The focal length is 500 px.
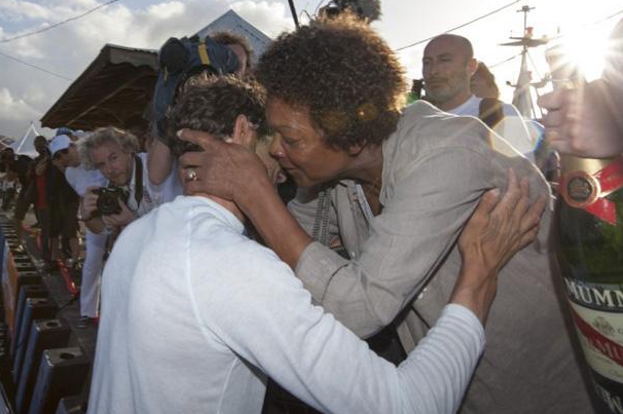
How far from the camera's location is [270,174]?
68.7 inches

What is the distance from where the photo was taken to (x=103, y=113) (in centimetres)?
1193

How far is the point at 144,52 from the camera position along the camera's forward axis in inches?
240

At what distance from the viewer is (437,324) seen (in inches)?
51.5

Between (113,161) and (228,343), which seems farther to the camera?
(113,161)

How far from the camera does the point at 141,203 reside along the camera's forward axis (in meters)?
4.13

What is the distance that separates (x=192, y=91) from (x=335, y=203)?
71 cm

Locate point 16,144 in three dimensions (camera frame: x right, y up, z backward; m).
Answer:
(-16.09, 3.43, -27.52)

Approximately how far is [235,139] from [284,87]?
0.72ft

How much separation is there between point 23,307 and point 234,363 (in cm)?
526

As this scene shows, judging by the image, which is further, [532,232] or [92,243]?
[92,243]

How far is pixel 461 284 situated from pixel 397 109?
616 mm

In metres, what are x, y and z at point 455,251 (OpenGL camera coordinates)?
(0.45, -0.14, -1.56)

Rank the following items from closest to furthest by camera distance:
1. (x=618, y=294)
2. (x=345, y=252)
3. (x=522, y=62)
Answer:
(x=618, y=294)
(x=345, y=252)
(x=522, y=62)

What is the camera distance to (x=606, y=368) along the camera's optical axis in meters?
1.04

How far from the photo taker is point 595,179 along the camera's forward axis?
41.4 inches

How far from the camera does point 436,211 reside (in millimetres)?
1364

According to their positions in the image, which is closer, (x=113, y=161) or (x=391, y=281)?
(x=391, y=281)

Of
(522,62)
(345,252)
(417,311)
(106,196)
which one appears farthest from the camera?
(522,62)

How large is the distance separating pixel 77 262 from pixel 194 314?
9.11 metres

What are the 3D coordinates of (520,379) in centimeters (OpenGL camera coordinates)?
(65, -53, -156)

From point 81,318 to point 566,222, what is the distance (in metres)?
5.70

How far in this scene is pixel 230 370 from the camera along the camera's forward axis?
1225 millimetres
